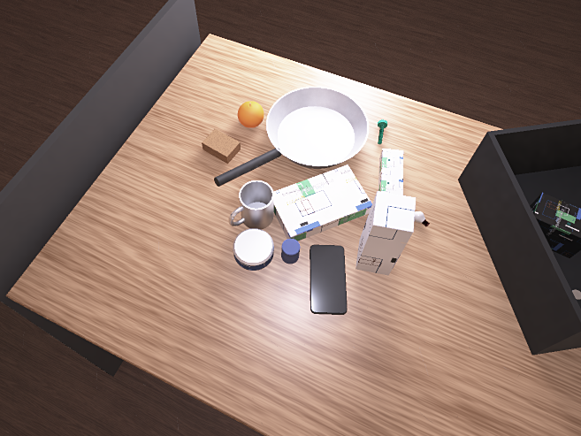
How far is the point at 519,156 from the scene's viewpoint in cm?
105.4

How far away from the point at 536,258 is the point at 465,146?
37.9cm

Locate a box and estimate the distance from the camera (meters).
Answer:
(320,203), 1.031 meters

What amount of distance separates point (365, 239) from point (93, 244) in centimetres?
57.5

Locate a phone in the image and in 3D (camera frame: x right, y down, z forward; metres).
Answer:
(327, 279), at (0.074, 0.126, 0.975)

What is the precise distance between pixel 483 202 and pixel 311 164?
0.37 m

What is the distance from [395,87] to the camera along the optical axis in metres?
2.49

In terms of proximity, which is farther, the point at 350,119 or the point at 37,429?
the point at 37,429

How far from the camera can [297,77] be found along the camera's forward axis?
125.9 cm

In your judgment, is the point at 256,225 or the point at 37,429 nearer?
the point at 256,225

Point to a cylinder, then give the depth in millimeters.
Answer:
(290,251), 960 millimeters

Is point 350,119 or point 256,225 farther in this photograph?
point 350,119

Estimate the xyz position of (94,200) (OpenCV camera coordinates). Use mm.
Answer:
(-448, -40, 1055)

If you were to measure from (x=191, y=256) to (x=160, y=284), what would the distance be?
8.6cm

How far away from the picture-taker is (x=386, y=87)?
2.49 m

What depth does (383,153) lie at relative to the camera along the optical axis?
1101 millimetres

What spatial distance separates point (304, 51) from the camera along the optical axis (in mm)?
2600

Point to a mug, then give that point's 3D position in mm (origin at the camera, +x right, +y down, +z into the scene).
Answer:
[255,199], at (-80, -41, 1052)

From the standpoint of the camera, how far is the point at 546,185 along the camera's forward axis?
111.4cm

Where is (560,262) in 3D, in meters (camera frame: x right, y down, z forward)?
(0.552, 0.091, 1.021)

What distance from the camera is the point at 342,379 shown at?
889mm
